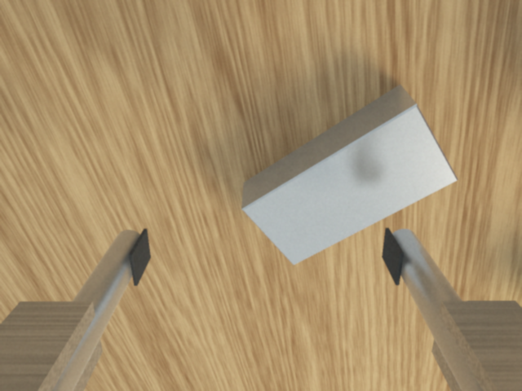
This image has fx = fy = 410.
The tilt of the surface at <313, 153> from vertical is 0 degrees.
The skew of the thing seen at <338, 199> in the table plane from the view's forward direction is 53 degrees.
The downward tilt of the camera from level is 56 degrees.
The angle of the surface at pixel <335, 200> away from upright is 90 degrees.
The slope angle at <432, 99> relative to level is 0 degrees.
